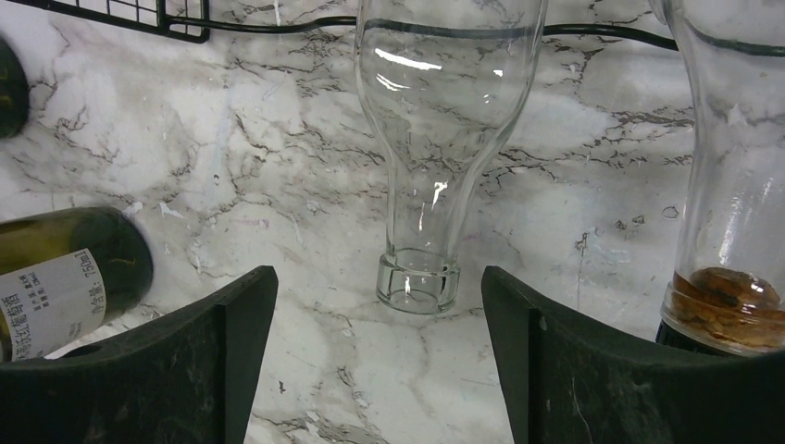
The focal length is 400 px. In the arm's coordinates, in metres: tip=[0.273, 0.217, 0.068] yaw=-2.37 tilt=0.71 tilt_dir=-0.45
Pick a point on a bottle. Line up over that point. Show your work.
Bottle: at (74, 252)
Spot straight below the gripper: (416, 239)
Error right in the image ≈ -0.175 m
Error up in the image ≈ -0.005 m
Image right, in the arm's axes = (cos(yaw), sin(yaw)) = (cos(-2.37), sin(-2.37)) = (-0.717, -0.697)
Image up, in the arm's axes = (-sin(yaw), cos(yaw)) = (0.697, -0.717)
Move = error right × image right + error up × image up = -0.175 × (-0.717, -0.697) + (-0.005) × (0.697, -0.717) = (0.122, 0.126) m
Goal = tip + move = (0.273, 0.217) + (0.122, 0.126) = (0.395, 0.343) m
Length of the move = √(0.122² + 0.126²) = 0.175 m
Lined up already (within 0.02 m)? 0.175 ≥ 0.02, so no
